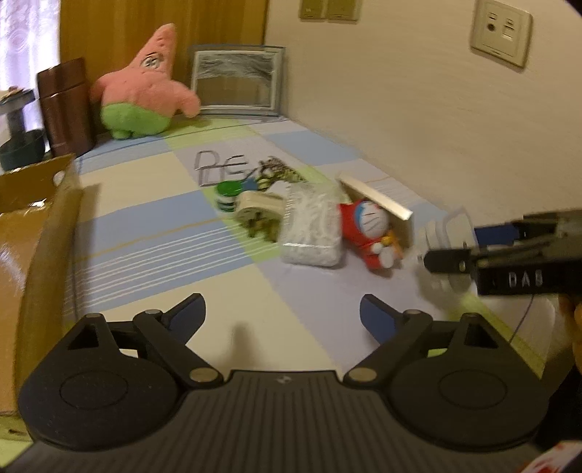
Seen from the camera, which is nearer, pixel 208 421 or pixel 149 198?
pixel 208 421

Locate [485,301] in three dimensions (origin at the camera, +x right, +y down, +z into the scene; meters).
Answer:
(0.221, 0.078, 0.231)

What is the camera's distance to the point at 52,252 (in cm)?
17.9

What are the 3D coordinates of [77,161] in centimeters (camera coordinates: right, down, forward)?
(-38.5, -13.0, 38.7)

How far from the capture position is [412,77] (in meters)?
0.334

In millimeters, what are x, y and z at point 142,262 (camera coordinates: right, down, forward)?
(-135, 31, 235)

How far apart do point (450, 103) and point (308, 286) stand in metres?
0.320

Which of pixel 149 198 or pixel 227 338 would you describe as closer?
pixel 227 338

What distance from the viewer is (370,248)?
23.4 centimetres

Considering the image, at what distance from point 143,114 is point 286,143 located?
27.7 centimetres

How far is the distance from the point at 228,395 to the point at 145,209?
0.972ft

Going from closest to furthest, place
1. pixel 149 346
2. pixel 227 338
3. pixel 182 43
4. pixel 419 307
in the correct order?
pixel 149 346 → pixel 227 338 → pixel 419 307 → pixel 182 43

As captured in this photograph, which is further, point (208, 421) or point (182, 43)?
point (182, 43)

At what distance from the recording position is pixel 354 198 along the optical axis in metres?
0.264

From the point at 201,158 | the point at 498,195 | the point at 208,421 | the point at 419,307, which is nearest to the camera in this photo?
the point at 208,421

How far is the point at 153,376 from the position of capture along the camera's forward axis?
5.5 cm

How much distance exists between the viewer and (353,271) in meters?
0.256

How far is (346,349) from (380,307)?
90mm

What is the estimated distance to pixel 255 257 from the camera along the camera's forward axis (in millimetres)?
258

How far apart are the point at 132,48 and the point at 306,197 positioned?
0.521m

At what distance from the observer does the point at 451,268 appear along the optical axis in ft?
0.511

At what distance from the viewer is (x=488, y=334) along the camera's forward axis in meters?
0.068

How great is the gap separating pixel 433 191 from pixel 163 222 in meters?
0.381
